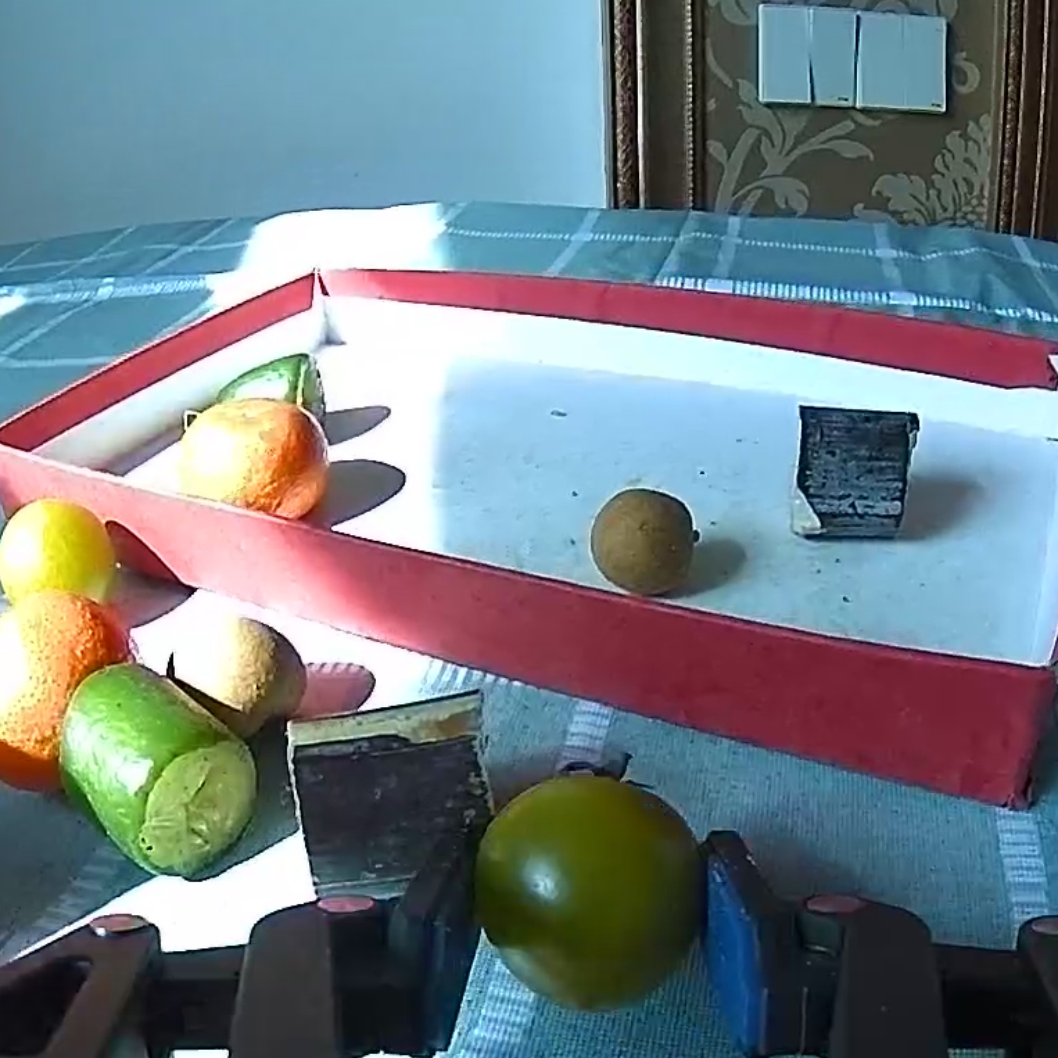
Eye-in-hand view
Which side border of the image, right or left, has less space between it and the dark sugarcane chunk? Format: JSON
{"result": "right"}
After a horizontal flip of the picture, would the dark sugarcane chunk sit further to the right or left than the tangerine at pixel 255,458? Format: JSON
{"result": "left"}
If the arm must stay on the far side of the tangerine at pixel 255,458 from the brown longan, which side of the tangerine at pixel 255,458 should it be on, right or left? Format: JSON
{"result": "left"}
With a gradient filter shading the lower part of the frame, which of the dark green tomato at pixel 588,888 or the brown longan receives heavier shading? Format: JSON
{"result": "the dark green tomato"}
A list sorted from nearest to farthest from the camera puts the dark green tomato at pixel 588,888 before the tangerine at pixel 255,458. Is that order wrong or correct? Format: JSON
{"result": "correct"}
